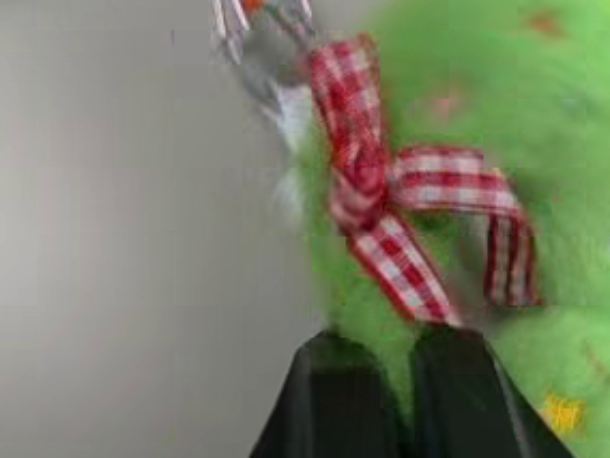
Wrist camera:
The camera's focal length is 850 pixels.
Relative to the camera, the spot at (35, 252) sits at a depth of 107 millimetres.
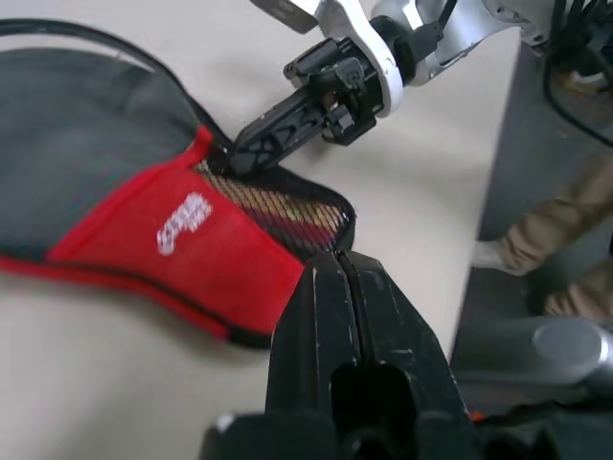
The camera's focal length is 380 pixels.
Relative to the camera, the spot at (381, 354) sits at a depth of 60 millimetres.
